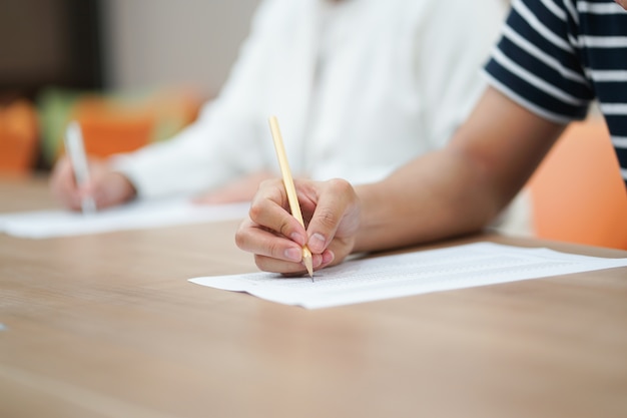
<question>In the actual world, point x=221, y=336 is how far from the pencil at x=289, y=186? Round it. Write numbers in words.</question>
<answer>twenty-three centimetres</answer>
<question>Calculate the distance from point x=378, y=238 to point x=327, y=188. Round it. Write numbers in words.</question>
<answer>eleven centimetres</answer>
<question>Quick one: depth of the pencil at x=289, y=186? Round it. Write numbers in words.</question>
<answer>one hundred twenty-two centimetres</answer>
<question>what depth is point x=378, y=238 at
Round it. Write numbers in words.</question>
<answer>one hundred thirty-two centimetres</answer>
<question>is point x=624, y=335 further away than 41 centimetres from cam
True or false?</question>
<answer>true</answer>
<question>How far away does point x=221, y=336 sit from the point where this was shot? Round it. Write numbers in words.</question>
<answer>one hundred two centimetres</answer>
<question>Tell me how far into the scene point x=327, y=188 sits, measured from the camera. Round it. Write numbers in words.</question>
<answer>one hundred twenty-three centimetres</answer>
